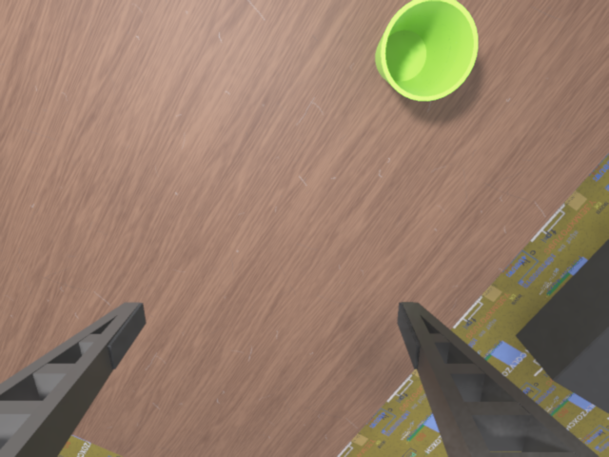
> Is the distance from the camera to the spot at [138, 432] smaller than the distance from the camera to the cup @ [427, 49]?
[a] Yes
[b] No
b
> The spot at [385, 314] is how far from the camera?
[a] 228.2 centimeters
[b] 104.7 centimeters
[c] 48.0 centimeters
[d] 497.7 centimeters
c
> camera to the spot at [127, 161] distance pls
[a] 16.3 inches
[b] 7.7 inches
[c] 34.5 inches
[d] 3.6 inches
a
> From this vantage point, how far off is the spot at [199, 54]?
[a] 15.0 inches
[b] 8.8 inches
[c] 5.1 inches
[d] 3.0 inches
a
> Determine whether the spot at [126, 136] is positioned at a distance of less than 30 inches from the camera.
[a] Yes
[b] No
a
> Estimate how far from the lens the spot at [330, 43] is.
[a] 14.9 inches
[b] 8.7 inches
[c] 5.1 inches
a
